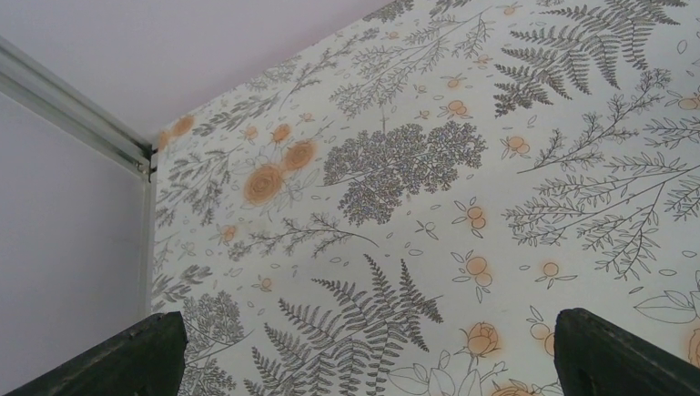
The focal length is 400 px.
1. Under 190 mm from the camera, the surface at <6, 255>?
no
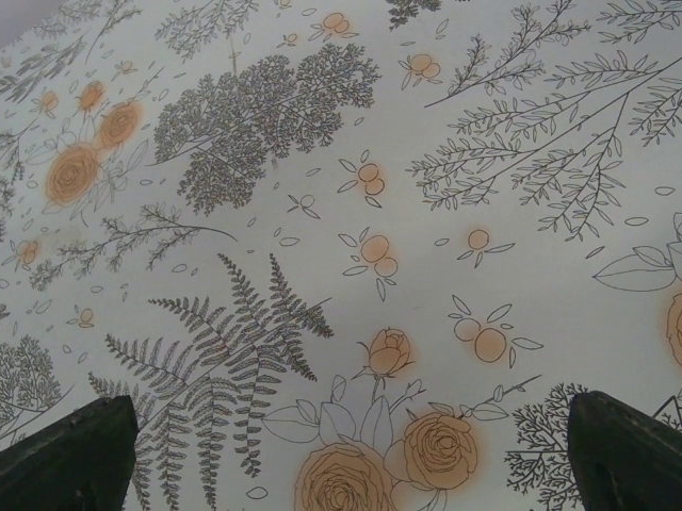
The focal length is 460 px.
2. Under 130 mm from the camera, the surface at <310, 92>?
no
